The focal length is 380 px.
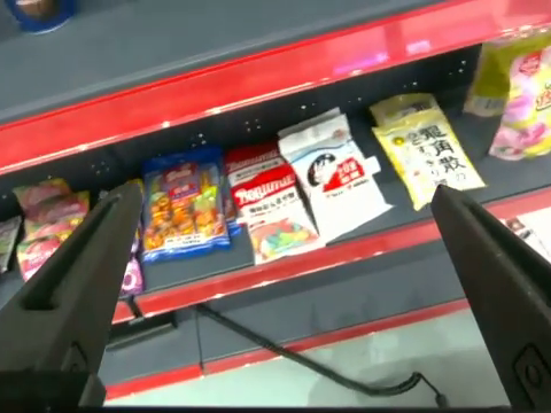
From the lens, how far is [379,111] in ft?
2.57

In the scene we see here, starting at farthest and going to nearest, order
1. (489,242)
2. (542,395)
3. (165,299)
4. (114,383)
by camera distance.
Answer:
(114,383) → (165,299) → (489,242) → (542,395)

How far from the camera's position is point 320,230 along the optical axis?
2.151ft

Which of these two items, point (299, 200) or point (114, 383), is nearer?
point (299, 200)

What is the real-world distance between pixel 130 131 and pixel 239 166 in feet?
1.39

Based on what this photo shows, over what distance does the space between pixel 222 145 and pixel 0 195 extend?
0.48m

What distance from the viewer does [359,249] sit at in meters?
0.67

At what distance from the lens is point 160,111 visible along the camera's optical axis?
323 mm

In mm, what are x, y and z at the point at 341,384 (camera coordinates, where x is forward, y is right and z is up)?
(958, 168, -458)

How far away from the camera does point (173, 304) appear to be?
645mm

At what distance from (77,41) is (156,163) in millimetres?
402

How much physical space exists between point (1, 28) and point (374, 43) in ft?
1.32

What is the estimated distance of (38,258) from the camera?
26.34 inches

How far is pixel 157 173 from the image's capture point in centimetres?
73.9

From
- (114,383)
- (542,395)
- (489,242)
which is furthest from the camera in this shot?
(114,383)

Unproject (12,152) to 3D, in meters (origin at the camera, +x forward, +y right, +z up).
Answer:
(0.319, -0.231, 0.048)

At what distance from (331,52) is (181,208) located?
17.91 inches

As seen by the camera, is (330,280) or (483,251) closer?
(483,251)

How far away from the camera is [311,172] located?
26.79 inches

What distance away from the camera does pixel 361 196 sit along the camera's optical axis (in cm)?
66.5

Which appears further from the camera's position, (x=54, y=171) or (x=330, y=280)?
(x=330, y=280)

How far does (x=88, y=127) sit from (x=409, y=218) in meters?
0.53

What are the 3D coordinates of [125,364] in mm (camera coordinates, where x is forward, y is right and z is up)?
(960, -394, -415)
